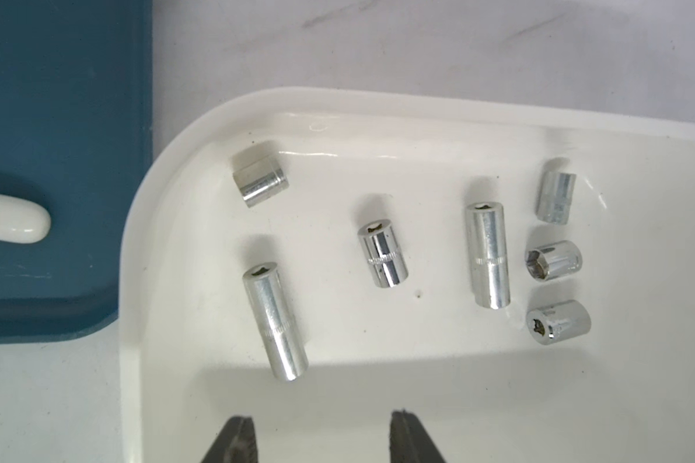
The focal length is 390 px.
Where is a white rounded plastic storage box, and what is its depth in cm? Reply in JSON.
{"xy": [579, 433], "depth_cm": 20.2}
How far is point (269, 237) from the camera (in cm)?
17.3
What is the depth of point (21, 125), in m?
0.148
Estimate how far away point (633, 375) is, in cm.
20.2
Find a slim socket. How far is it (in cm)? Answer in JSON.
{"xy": [481, 214], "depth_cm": 18.4}
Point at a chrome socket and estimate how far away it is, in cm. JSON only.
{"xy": [559, 321], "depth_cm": 20.0}
